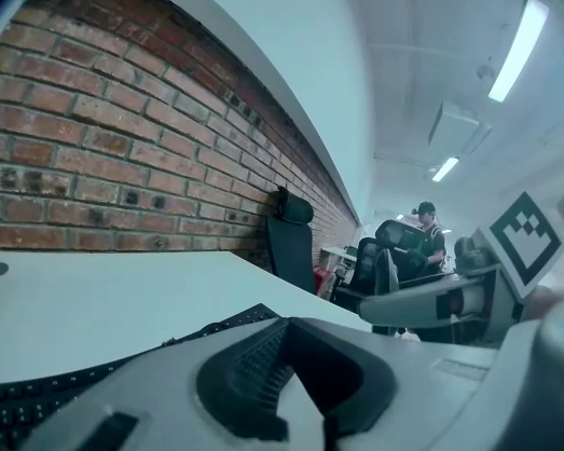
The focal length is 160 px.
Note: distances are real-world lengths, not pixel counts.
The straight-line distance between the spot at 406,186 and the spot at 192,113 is 458.2 centimeters.
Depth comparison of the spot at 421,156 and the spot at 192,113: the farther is the spot at 421,156.
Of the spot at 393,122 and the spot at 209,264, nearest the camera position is the spot at 209,264.
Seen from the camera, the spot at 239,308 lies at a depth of 30.8 centimeters.
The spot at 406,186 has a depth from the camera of 346.6 centimeters.
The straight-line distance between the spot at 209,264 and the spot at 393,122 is 341.5 centimeters.
